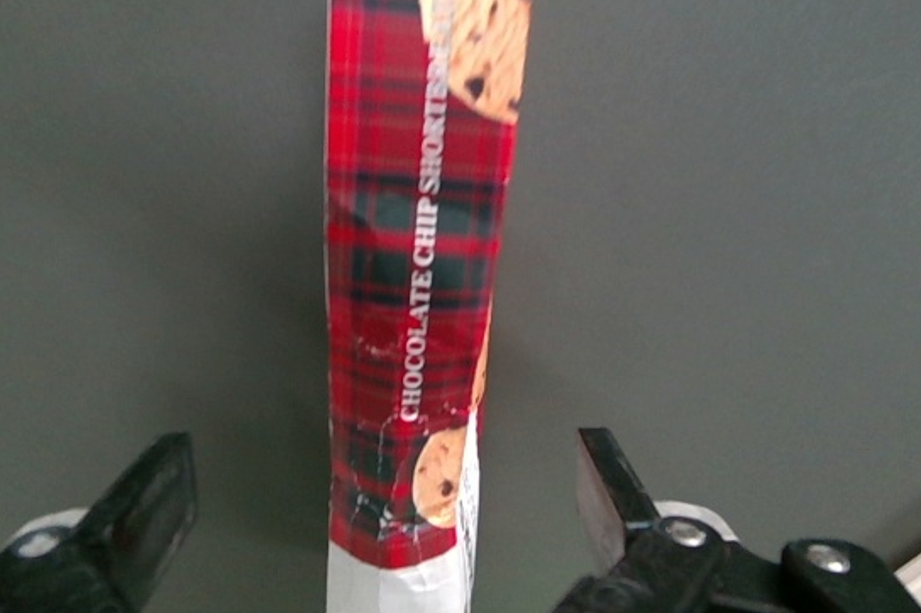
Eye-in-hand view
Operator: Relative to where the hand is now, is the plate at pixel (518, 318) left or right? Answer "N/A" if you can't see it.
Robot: N/A
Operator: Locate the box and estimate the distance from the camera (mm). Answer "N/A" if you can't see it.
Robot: (420, 265), 154 mm
